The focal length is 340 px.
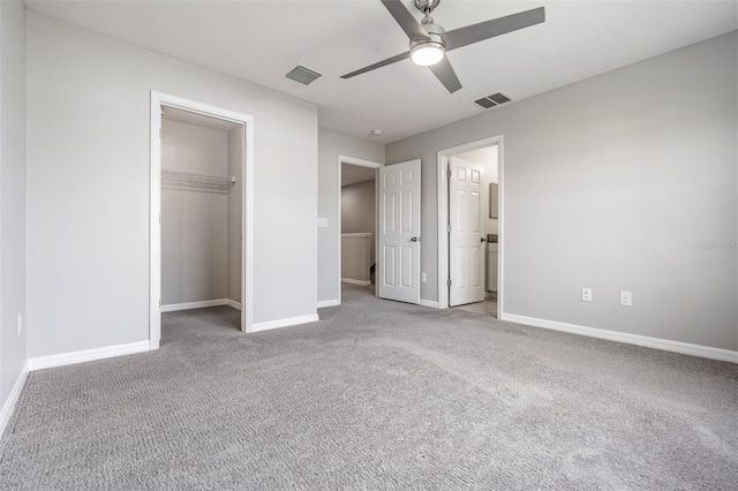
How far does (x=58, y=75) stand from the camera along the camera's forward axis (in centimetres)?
238

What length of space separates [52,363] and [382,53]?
3.37 meters

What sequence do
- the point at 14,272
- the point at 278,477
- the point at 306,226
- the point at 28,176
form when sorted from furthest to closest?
1. the point at 306,226
2. the point at 28,176
3. the point at 14,272
4. the point at 278,477

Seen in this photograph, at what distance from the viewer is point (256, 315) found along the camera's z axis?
3.33 metres

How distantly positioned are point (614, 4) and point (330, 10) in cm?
185

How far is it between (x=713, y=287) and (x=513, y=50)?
7.87 feet

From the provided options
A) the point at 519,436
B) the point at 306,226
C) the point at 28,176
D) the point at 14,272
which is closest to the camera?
the point at 519,436

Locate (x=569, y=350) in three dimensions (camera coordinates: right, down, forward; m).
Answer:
(1.64, 0.86, 2.75)

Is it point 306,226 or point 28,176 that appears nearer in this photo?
point 28,176

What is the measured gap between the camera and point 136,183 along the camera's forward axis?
268 cm

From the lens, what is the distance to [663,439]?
1490 millimetres

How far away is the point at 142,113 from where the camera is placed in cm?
271

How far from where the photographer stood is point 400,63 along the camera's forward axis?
2.92 meters

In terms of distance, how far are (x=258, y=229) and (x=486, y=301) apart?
11.7 feet

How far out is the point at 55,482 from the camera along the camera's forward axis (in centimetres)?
119

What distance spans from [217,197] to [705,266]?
533 centimetres

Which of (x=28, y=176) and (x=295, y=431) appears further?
(x=28, y=176)

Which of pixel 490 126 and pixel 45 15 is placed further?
pixel 490 126

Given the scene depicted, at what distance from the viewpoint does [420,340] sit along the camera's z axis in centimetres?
301

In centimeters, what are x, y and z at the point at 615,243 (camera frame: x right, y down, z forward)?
(224, -2, 306)

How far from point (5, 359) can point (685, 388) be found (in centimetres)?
372

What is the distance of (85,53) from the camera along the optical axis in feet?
8.16

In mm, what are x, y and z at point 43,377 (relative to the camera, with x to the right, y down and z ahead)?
(-2074, 841, 2141)
